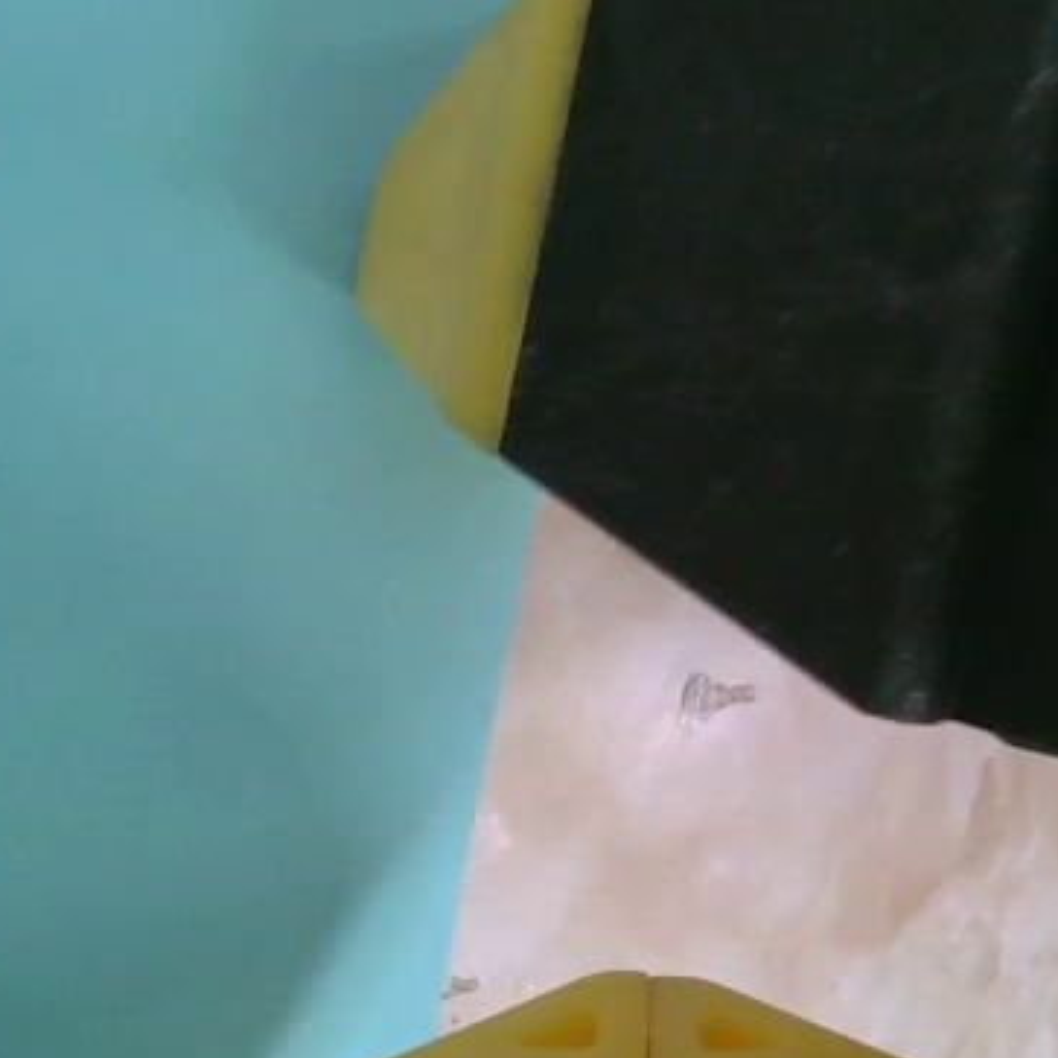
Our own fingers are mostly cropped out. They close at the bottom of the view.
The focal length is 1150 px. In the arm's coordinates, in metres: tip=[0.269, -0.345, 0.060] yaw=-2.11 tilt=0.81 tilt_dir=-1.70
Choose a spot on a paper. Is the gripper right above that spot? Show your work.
Paper: pixel (53, 636)
Spot straight below the gripper: (372, 876)
Offset right in the picture ≈ -0.030 m
Offset up in the picture ≈ 0.031 m
Picture right, in the arm's axes = (cos(yaw), sin(yaw)) = (cos(-2.11), sin(-2.11)) = (-0.513, -0.858)
Picture up, in the arm's axes = (-sin(yaw), cos(yaw)) = (0.858, -0.513)
Move = offset right × picture right + offset up × picture up = -0.030 × (-0.513, -0.858) + 0.031 × (0.858, -0.513) = (0.042, 0.010) m
New position = tip + move = (0.269, -0.345) + (0.042, 0.010) = (0.311, -0.335) m
Distance to move = √(0.042² + 0.010²) = 0.043 m
Lined up (within 0.02 m)? 0.043 ≥ 0.02, so no
